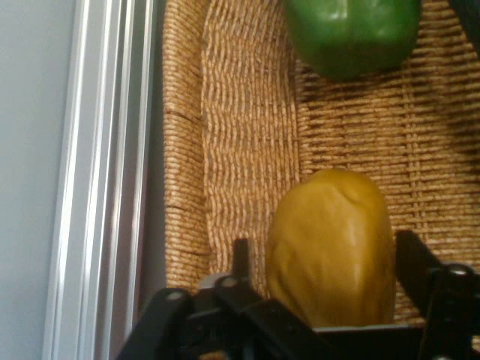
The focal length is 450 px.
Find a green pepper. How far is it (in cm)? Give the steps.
Pixel: (352, 31)
Edge pixels: (292, 39), (415, 39)
Size in the image = 415 - 292 = 123 px
True size ~ 5.7 cm
Depth = focal length * true size / size in the image = 450 * 5.7 / 123 = 20.9 cm
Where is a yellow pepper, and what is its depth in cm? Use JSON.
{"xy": [331, 243], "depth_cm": 18.7}
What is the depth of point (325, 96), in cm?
25.5
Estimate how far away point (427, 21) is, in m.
0.236
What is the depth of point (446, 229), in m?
0.216
